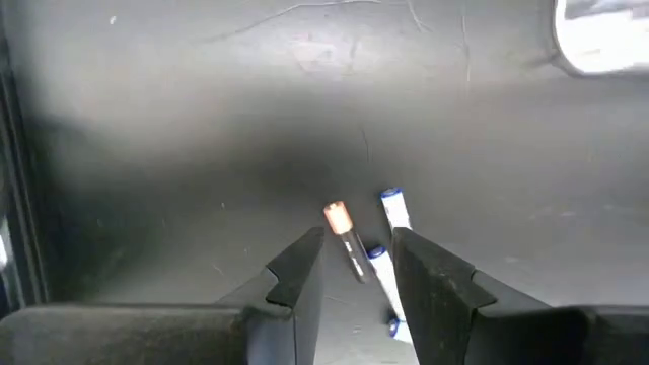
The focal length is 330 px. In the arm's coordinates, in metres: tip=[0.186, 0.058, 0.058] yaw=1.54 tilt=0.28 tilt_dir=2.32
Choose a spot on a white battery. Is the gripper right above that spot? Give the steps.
White battery: at (377, 254)
Going straight down, the gripper lands at: (327, 210)
Gap right in the image ≈ 0.027 m
Gap up in the image ≈ -0.026 m
Image right, in the arm's axes = (cos(yaw), sin(yaw)) = (cos(1.54), sin(1.54)) = (0.031, 1.000)
Image up, in the arm's axes = (-sin(yaw), cos(yaw)) = (-1.000, 0.031)
Move = gap right × image right + gap up × image up = 0.027 × (0.031, 1.000) + (-0.026) × (-1.000, 0.031) = (0.027, 0.026) m
New position = tip + move = (0.186, 0.058) + (0.027, 0.026) = (0.213, 0.084) m
Length of the move = √(0.027² + 0.026²) = 0.037 m
Lined up (within 0.02 m)? 0.037 ≥ 0.02, so no
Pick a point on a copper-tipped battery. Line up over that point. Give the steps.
Copper-tipped battery: at (337, 214)
Going straight down, the gripper lands at: (327, 210)
Gap right in the image ≈ 0.004 m
Gap up in the image ≈ -0.003 m
Image right, in the arm's axes = (cos(yaw), sin(yaw)) = (cos(1.54), sin(1.54)) = (0.031, 1.000)
Image up, in the arm's axes = (-sin(yaw), cos(yaw)) = (-1.000, 0.031)
Move = gap right × image right + gap up × image up = 0.004 × (0.031, 1.000) + (-0.003) × (-1.000, 0.031) = (0.003, 0.004) m
New position = tip + move = (0.186, 0.058) + (0.003, 0.004) = (0.189, 0.062) m
Length of the move = √(0.003² + 0.004²) = 0.005 m
Already lined up (within 0.02 m)? 0.005 < 0.02, so yes
